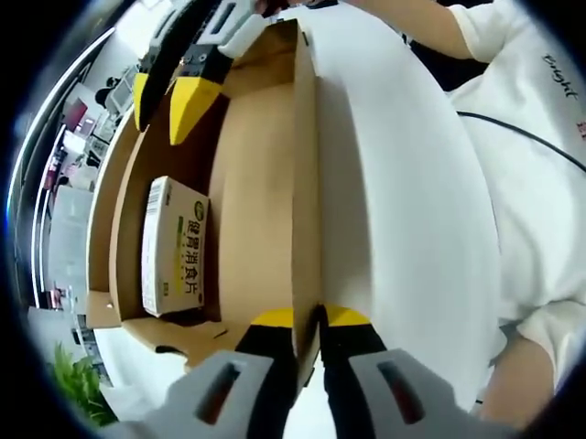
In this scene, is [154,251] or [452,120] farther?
[452,120]

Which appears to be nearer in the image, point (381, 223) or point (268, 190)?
point (381, 223)

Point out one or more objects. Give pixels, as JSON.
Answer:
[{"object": "open shoe box", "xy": [125, 188]}, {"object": "white shirt", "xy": [531, 183]}]

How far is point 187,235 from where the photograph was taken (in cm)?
15.4

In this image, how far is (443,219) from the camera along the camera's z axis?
0.132 m

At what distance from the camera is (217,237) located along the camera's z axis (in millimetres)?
178

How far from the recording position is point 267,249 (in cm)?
16.2

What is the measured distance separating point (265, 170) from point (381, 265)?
0.133m

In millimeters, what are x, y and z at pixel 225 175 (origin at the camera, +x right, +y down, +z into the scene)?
(-86, -51, 192)

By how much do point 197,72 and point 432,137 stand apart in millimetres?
201

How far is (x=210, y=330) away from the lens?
0.125 m

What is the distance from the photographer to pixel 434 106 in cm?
15.2

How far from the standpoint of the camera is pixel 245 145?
0.193 meters

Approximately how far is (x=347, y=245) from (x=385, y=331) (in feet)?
0.258

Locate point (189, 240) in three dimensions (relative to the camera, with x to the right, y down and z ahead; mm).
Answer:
(-108, 17, 155)

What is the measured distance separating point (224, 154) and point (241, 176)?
0.045 metres

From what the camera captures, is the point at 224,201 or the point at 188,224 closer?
the point at 188,224

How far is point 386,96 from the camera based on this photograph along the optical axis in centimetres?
16.9
